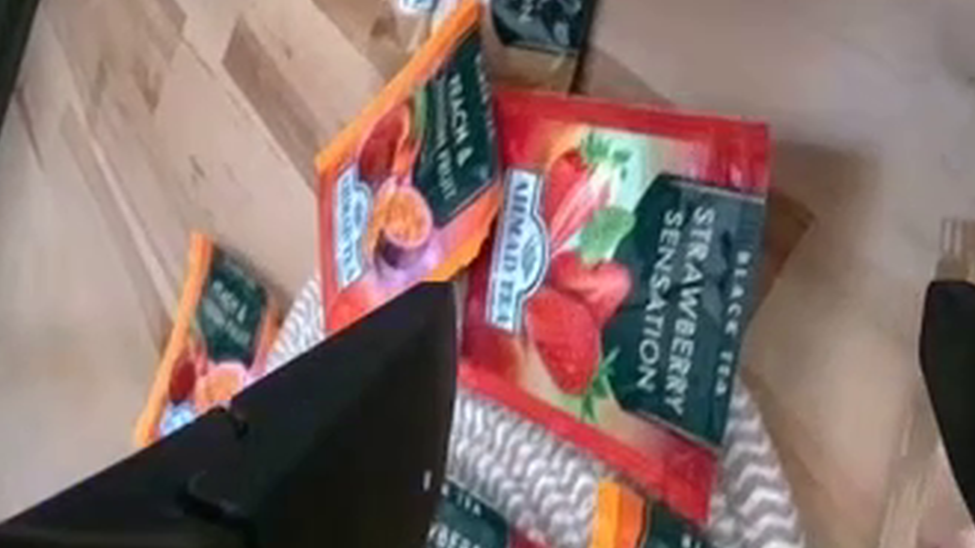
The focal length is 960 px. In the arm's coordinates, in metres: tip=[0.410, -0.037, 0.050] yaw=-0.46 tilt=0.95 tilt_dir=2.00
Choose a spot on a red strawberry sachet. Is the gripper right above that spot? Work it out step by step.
Red strawberry sachet: pixel (614, 271)
Going straight down, the gripper lands at: (958, 320)
Error right in the image ~ -0.055 m
Error up in the image ~ 0.009 m
Image right, in the arm's axes = (cos(yaw), sin(yaw)) = (cos(-0.46), sin(-0.46)) = (0.896, -0.444)
Image up, in the arm's axes = (-sin(yaw), cos(yaw)) = (0.444, 0.896)
Move = error right * image right + error up * image up = -0.055 * (0.896, -0.444) + 0.009 * (0.444, 0.896) = (-0.045, 0.032) m
Target = tip + move = (0.410, -0.037) + (-0.045, 0.032) = (0.365, -0.005) m
Length of the move = sqrt((-0.045)**2 + 0.032**2) = 0.055 m
Lined up (within 0.02 m)? 0.055 >= 0.02, so no
